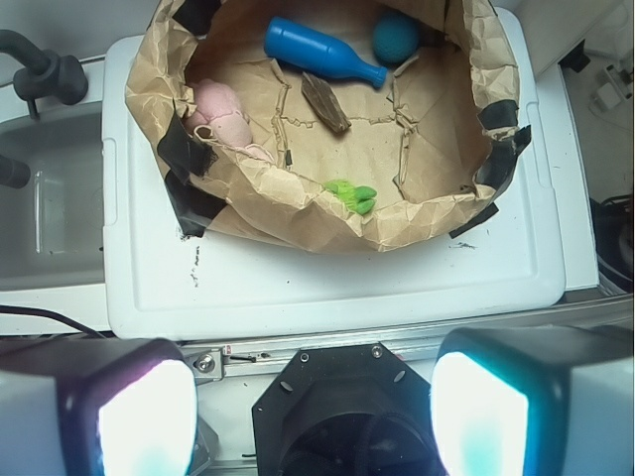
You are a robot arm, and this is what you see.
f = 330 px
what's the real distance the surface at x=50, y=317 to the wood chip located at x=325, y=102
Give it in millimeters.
323 mm

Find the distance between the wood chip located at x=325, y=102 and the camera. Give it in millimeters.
285 mm

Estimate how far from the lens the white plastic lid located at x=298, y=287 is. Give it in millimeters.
288 mm

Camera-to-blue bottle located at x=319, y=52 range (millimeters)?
276 mm

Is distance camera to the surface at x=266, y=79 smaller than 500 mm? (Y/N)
Y

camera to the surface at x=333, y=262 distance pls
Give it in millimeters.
289 mm

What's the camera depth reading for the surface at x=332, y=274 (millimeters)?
288 mm

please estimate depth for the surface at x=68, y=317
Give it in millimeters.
293 mm

